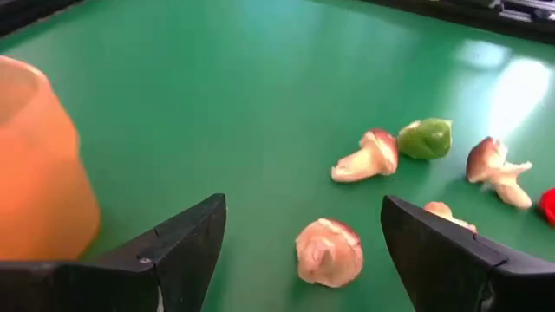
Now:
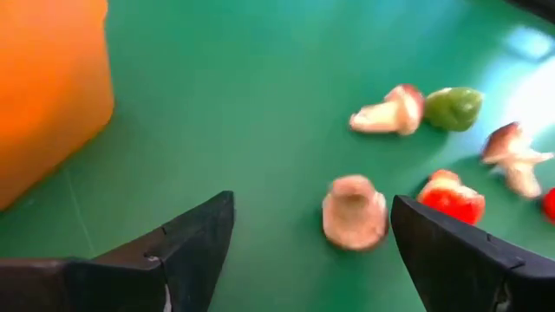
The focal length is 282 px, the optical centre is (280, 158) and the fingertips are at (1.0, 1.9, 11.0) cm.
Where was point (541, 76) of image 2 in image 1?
[504, 84]
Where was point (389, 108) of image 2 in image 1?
[365, 155]
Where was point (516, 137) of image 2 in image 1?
[493, 152]
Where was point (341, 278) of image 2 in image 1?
out of view
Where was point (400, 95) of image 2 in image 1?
[372, 140]
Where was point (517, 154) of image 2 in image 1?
[499, 169]
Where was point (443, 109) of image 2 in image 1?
[417, 142]
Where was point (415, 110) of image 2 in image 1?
[389, 151]
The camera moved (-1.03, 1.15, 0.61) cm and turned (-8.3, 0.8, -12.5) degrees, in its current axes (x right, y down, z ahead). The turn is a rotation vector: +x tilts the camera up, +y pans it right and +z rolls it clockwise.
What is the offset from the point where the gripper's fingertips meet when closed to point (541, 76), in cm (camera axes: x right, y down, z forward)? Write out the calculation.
Same point in image 1: (504, 84)
Lens distortion: small
With the camera's turn undone = (504, 84) rotated by (8.3, -0.8, 12.5) degrees = (521, 92)
Parallax in x = 521 - 541 = -20 px
Pixels from centre = 521 - 280 = 241 px
Depth = (focal length * move right - pixels from centre * move ahead) / parallax = (282 * (-1.03) - 241 * 0.61) / (-20) = (-290.46 - 147.01) / (-20) = -437.47 / (-20) = 21.9 cm
Right of the camera ~ 20.6 cm
Down from the camera ~ -6.5 cm
Offset = (right, down, depth) - fingertips = (20.6, -6.5, 21.9) - (1.0, 1.9, 11.0) = (19.6, -8.4, 10.9) cm
Between the fingers? no
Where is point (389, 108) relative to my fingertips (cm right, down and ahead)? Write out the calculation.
Same point in image 1: (365, 155)
Lens distortion: small
With the camera's turn undone = (365, 155) rotated by (8.3, -0.8, 12.5) degrees = (364, 132)
Parallax in x = 364 - 389 = -25 px
Pixels from centre = 364 - 280 = 84 px
Depth = (focal length * move right - pixels from centre * move ahead) / parallax = (282 * (-1.03) - 84 * 0.61) / (-25) = (-290.46 - 51.24) / (-25) = -341.7 / (-25) = 13.7 cm
Right of the camera = (x - centre x) * depth / focal length = (389 - 280) * 13.7 / 282 = 5.3 cm
Down from the camera = (y - centre y) * depth / focal length = (108 - 158) * 13.7 / 282 = -2.4 cm
Offset = (right, down, depth) - fingertips = (5.3, -2.4, 13.7) - (1.0, 1.9, 11.0) = (4.3, -4.3, 2.7) cm
Between the fingers? no
